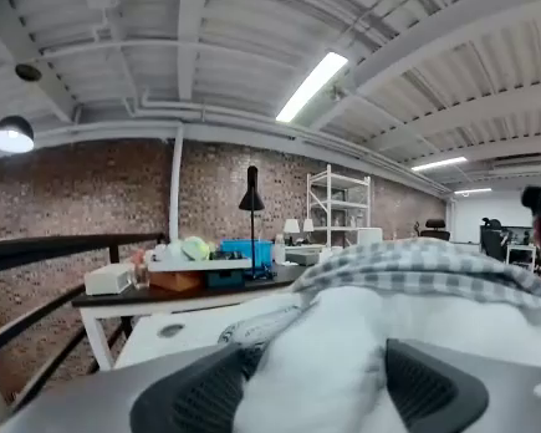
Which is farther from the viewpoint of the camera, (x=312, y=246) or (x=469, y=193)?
(x=469, y=193)

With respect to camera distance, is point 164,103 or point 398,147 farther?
point 398,147

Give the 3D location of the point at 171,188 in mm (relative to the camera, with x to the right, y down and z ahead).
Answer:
(-1370, -410, 2578)

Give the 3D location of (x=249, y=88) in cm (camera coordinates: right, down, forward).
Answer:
(-34.7, -178.4, 251.1)

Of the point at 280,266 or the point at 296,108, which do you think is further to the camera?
the point at 296,108

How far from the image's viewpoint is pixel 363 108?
2.652 meters

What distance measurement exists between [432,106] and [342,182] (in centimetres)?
194.4

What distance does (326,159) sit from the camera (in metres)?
3.517

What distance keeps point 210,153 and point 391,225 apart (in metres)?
4.121

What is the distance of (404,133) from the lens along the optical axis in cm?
280.3

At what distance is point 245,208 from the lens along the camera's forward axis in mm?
953

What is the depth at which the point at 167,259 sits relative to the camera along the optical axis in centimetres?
65.3

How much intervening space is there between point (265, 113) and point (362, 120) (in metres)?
1.649

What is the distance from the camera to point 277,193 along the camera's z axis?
3.176 m

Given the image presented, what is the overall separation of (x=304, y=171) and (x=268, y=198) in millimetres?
866

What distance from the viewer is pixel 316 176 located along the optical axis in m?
3.121

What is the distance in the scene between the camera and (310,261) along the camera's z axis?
3.502 ft

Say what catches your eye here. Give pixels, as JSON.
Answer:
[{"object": "pillowcase", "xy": [443, 264]}]
